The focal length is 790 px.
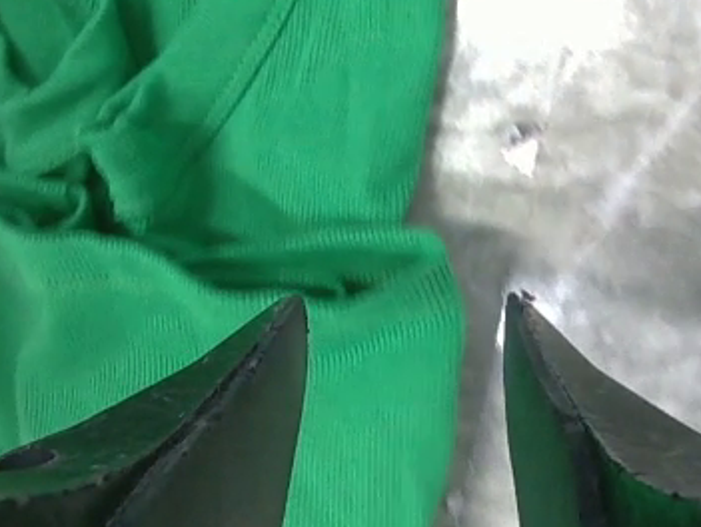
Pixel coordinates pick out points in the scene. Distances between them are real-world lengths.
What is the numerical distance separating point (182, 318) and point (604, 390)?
5.52 inches

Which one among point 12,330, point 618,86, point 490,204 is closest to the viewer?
point 618,86

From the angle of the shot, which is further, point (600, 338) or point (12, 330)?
point (12, 330)

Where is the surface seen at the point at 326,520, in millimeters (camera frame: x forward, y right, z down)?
(216, -6, 69)

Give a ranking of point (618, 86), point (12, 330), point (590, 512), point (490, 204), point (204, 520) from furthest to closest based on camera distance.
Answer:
1. point (12, 330)
2. point (490, 204)
3. point (618, 86)
4. point (204, 520)
5. point (590, 512)

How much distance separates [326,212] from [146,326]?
0.058m

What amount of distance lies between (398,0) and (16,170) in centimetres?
12.1

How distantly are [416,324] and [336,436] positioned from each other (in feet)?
0.131

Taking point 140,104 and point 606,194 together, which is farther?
point 140,104

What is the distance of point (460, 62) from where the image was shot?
200 millimetres

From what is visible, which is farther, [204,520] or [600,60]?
[600,60]

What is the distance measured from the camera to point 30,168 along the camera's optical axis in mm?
231

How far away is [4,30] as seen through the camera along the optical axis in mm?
244

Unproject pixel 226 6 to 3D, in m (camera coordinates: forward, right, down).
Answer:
(0.209, -0.033, -0.068)

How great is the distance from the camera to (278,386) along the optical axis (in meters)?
0.127

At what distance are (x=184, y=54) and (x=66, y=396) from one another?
0.333ft

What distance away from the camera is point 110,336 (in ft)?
0.728

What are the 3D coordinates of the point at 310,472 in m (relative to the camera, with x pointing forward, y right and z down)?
(0.216, -0.010, 0.056)

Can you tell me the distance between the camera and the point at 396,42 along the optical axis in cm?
19.7

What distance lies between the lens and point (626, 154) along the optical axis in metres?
0.188

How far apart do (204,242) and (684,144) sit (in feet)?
0.424

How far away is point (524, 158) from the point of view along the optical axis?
19.9 centimetres

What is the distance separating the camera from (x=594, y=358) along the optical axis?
203mm
